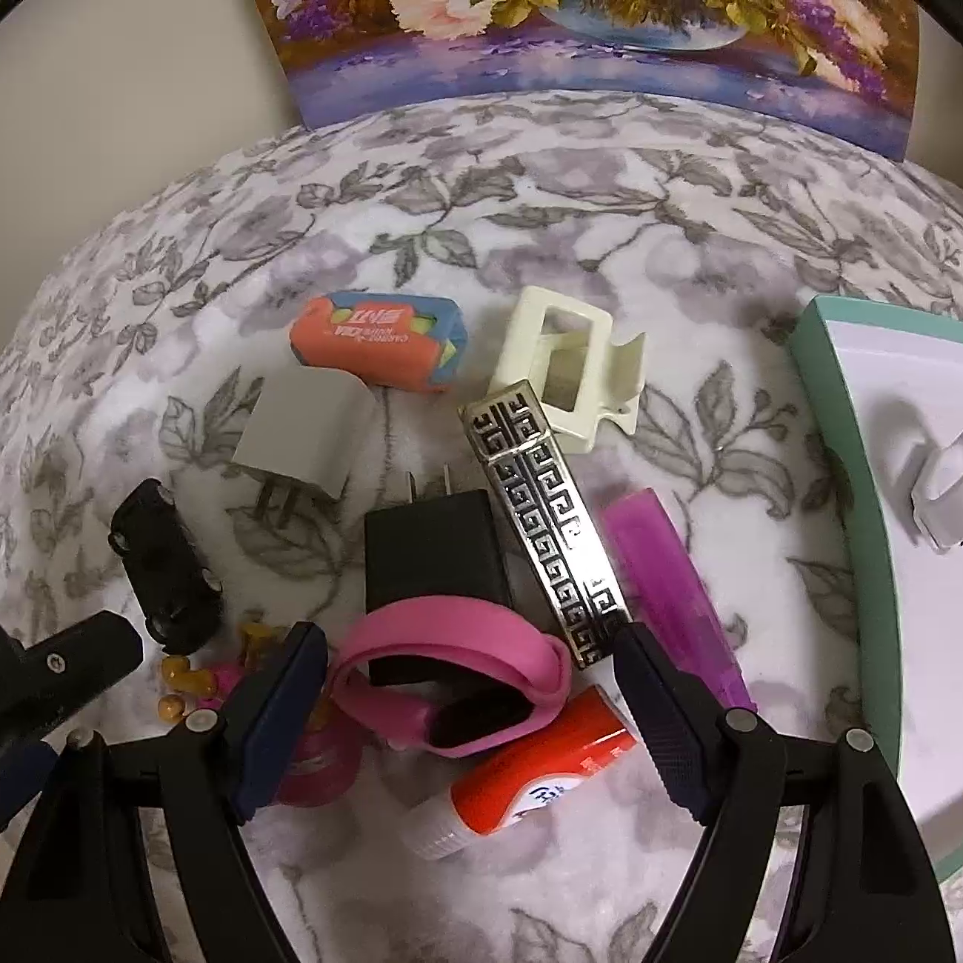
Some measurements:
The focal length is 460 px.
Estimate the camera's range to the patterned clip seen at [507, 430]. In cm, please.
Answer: Roughly 11.5 cm.
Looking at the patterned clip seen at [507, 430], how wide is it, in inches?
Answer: I'd say 0.7 in.
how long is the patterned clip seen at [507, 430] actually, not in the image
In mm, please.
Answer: Around 76 mm long.
